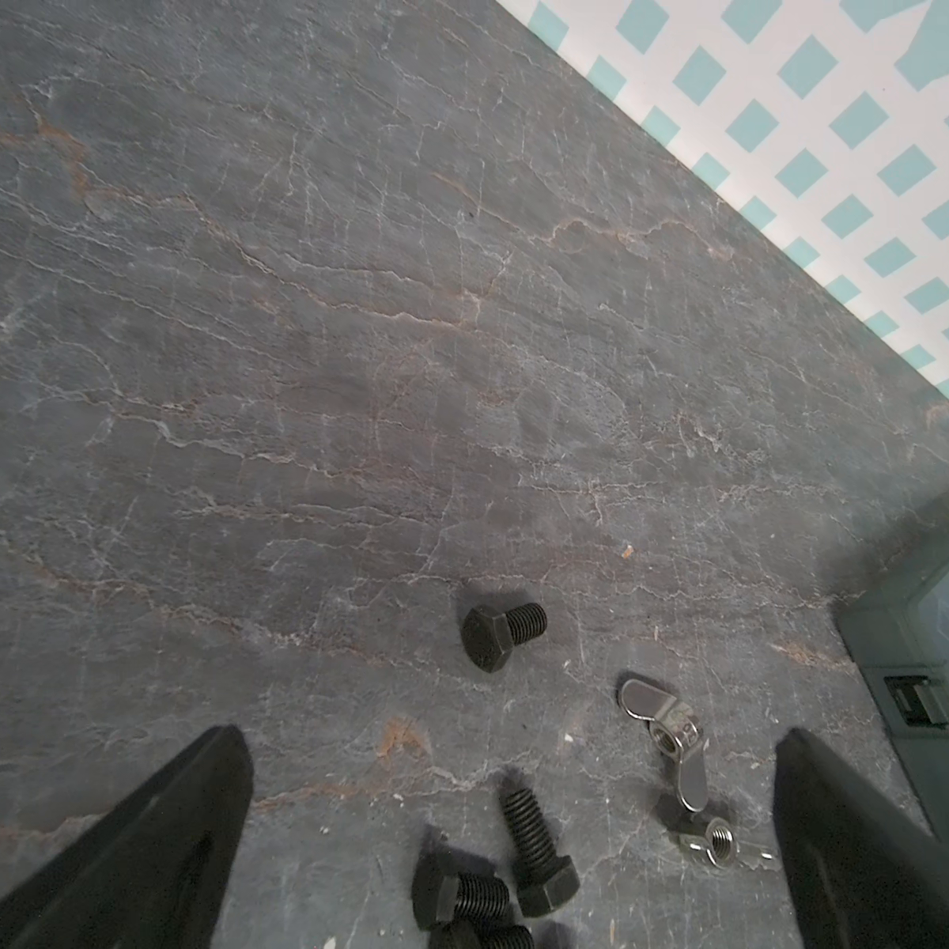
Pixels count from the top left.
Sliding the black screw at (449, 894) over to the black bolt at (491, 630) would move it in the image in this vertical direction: up.
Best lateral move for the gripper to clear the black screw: right.
